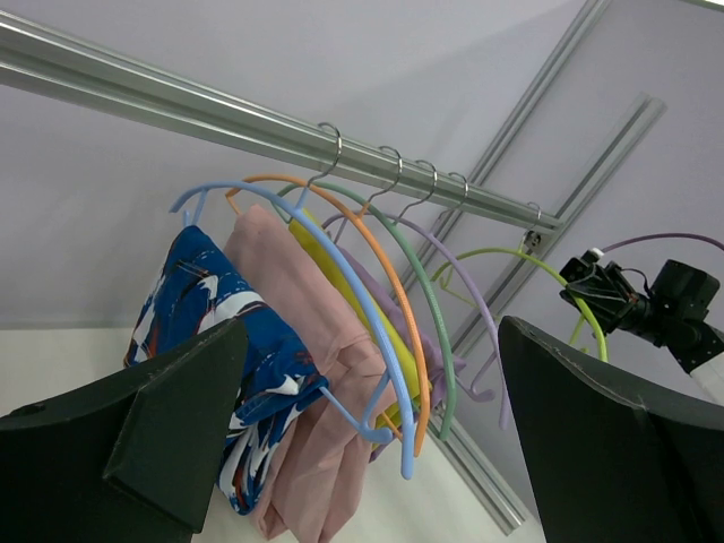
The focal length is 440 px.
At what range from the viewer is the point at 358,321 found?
1.504 ft

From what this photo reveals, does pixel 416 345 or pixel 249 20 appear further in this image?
pixel 249 20

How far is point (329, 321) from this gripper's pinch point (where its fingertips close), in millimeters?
301

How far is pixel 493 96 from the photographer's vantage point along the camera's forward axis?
36.92 inches

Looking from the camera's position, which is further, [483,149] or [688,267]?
[483,149]

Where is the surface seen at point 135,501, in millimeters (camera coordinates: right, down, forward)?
(-44, 43, 82)

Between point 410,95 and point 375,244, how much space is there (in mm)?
475

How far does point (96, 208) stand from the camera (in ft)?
1.994

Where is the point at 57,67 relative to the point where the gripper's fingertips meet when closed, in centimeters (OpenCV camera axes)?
(-16.3, -12.6, 7.9)

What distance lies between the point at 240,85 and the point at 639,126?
2.015 feet

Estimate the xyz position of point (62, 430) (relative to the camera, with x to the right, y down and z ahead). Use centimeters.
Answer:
(-4.5, 2.3, 6.4)

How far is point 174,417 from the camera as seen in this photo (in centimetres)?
9.8

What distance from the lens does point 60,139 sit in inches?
20.86

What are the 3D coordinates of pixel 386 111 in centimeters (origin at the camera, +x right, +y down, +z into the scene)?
(3.3, -29.0, 79.6)

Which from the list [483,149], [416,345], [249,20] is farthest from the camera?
[483,149]

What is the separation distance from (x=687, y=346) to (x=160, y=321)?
64.2 cm

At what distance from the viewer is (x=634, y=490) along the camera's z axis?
7.2 cm

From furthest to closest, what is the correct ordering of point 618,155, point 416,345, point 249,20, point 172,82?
1. point 618,155
2. point 249,20
3. point 416,345
4. point 172,82

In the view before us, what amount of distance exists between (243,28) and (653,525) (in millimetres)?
650

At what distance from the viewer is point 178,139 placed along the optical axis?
609mm

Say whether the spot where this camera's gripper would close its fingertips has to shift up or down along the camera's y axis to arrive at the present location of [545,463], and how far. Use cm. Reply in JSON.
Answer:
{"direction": "down", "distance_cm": 2.8}

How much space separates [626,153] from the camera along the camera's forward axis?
71.6cm

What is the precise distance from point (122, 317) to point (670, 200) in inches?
37.92

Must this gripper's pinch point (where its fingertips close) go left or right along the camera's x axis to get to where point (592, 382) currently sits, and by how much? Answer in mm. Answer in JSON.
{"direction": "right", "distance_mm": 44}

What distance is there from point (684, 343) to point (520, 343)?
562 mm

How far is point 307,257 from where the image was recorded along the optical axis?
1.660ft

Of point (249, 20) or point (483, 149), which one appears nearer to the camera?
point (249, 20)
